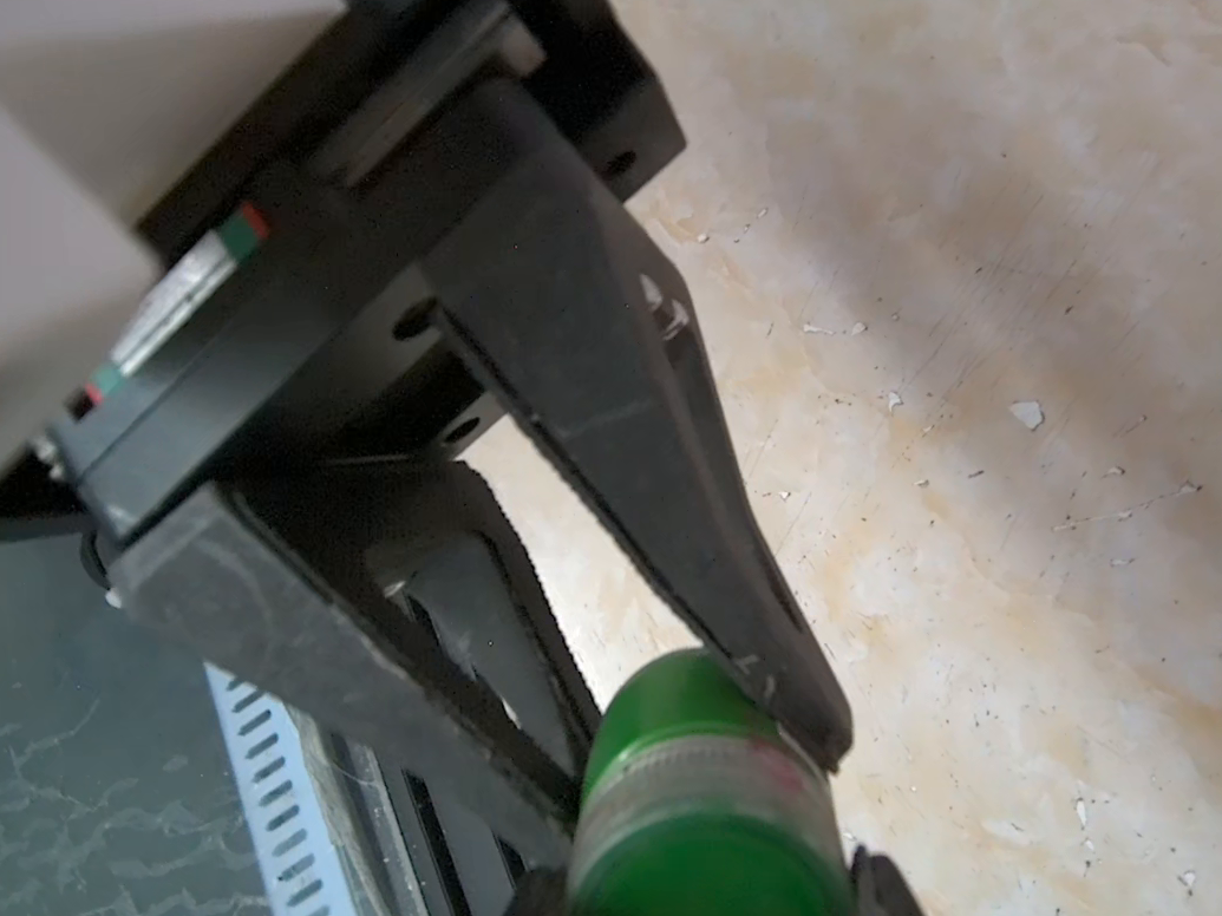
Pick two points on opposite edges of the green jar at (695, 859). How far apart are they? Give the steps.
Actual size ~ 3.0 cm
Opposite edges: (570, 859), (842, 859)
Apparent size = 842 - 570 = 272 px
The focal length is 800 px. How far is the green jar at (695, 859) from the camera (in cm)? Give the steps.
Distance from the camera = focal length * actual size / apparent size = 800 * 3.0 / 272 = 8.8 cm
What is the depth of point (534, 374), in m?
0.087
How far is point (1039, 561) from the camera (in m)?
0.323
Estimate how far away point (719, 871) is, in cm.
8.6
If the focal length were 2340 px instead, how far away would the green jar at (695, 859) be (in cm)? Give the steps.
Distance from the camera = focal length * actual size / apparent size = 2340 * 3.0 / 272 = 25.8 cm
